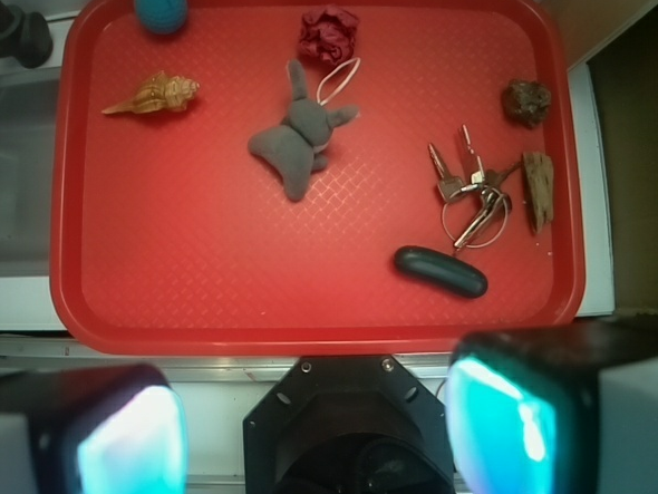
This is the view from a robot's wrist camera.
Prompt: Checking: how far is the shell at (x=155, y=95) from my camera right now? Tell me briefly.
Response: Somewhere near 27.2cm.

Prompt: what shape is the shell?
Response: it's a spiral shape that narrows to a long point at one end.

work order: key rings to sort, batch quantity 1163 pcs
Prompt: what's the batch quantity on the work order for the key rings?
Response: 1163 pcs

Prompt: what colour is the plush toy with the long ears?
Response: the plush toy is grey.

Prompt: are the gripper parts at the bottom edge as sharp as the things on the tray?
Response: no, they're blurrier

